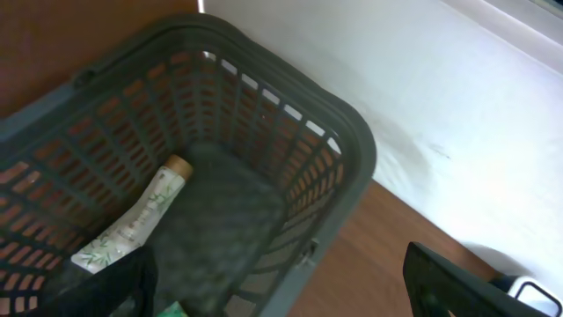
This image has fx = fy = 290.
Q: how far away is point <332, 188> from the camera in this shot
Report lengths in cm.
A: Depth: 33.2 cm.
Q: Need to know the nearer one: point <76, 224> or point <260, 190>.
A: Pretty sure it's point <76, 224>.
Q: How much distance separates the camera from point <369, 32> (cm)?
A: It's roughly 40.1 cm from the lens.
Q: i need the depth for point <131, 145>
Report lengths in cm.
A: It's about 39.7 cm away.
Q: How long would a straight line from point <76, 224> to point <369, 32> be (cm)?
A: Just about 49.1 cm.
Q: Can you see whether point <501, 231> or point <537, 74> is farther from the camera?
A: Point <501, 231> is deeper.
